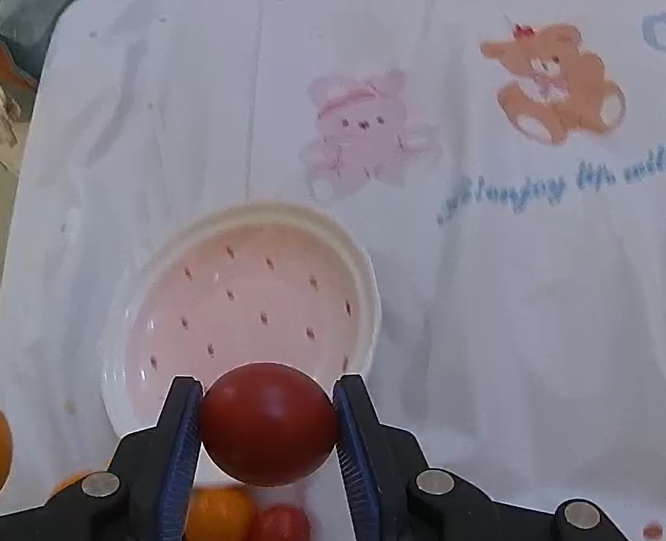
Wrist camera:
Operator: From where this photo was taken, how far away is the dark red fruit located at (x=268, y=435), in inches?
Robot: 4.1 in.
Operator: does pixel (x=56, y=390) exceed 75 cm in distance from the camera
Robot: No.
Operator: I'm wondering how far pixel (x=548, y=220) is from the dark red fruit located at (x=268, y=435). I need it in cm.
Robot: 24.5 cm.
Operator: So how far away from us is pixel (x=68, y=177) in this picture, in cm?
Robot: 43.8 cm.
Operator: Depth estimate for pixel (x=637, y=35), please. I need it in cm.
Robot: 32.8 cm.
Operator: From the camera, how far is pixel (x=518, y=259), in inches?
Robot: 11.0 in.
